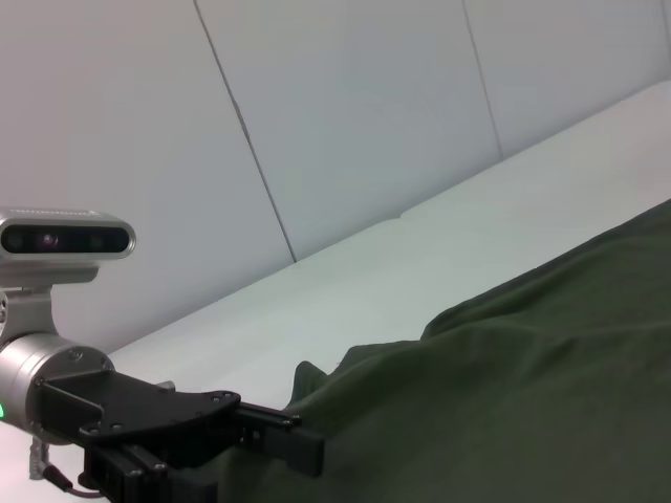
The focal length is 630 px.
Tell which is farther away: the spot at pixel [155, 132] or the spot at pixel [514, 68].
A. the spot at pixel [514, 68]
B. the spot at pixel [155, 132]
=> A. the spot at pixel [514, 68]
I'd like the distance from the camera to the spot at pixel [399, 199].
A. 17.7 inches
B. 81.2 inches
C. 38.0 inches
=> C. 38.0 inches
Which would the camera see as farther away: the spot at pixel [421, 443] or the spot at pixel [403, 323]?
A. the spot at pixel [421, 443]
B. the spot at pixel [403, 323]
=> B. the spot at pixel [403, 323]
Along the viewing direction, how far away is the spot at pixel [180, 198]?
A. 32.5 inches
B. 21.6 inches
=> A. 32.5 inches
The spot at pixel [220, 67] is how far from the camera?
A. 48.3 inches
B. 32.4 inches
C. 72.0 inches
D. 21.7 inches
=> B. 32.4 inches
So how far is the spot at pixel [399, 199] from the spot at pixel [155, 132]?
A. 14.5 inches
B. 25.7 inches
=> A. 14.5 inches
